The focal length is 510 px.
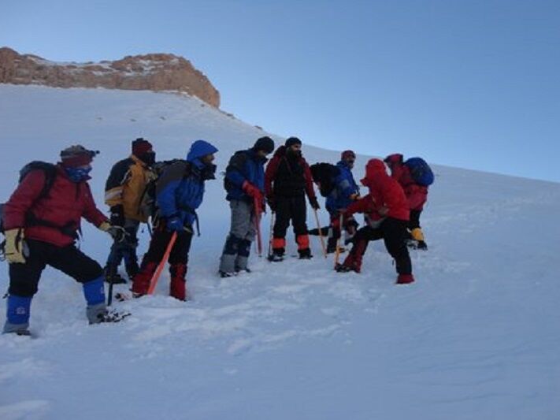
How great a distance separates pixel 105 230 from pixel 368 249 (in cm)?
472

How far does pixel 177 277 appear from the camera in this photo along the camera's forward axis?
20.4 feet

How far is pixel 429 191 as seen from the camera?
58.0ft

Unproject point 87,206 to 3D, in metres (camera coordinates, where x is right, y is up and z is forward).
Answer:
(-2.12, 0.03, 5.56)

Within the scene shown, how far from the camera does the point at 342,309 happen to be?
583 centimetres

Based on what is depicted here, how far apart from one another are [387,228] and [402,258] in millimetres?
465

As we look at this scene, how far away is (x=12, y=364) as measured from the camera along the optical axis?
4176 millimetres

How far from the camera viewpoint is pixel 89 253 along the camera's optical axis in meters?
8.88

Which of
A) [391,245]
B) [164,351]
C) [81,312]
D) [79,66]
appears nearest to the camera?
[164,351]

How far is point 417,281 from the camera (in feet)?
22.7

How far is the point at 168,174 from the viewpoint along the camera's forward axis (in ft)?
20.4

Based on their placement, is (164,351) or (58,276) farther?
(58,276)

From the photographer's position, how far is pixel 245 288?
6597 millimetres

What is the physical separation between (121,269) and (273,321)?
3075 millimetres

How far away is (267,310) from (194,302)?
901mm

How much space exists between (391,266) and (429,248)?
1582 millimetres

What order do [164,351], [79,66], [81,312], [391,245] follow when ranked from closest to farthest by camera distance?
[164,351] → [81,312] → [391,245] → [79,66]

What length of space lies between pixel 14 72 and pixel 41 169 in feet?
147

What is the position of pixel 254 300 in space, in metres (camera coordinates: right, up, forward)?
(-0.30, -1.09, 6.10)

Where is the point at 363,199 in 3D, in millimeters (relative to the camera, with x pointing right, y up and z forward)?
(1248, 153, 7538)

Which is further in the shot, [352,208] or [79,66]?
[79,66]

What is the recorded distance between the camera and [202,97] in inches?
2172
